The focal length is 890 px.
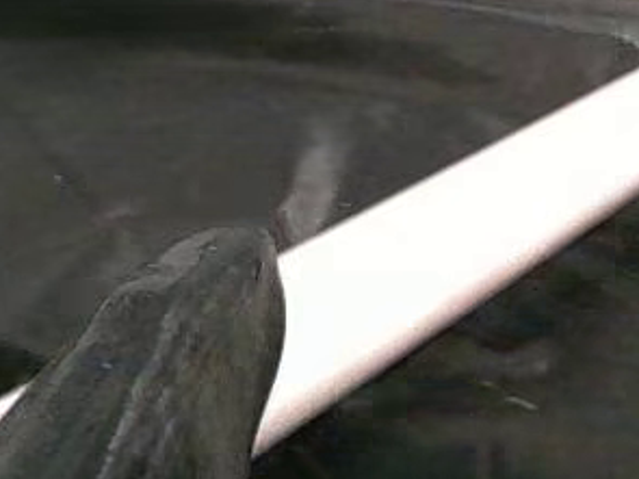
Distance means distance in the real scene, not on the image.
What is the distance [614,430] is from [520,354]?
0.030 meters

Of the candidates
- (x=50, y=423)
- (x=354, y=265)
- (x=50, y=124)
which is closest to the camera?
(x=50, y=423)

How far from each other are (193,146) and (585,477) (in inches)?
6.75

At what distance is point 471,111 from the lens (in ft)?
1.009

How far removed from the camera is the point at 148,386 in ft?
0.228

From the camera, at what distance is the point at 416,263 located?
19.8 cm

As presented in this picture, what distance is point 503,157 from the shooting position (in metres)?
0.212

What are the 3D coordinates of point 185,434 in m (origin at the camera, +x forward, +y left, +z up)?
(0.072, 0.010, -0.015)

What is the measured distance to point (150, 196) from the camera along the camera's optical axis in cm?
28.5

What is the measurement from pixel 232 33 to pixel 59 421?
0.996 feet

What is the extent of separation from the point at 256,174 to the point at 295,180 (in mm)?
14

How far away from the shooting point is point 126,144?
307mm

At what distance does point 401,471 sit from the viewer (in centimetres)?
20.2

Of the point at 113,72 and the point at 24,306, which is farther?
the point at 113,72

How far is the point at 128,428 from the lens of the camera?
0.217 ft

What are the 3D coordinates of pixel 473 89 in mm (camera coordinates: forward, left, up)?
(316, -57, 55)

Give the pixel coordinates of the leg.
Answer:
(540,193)
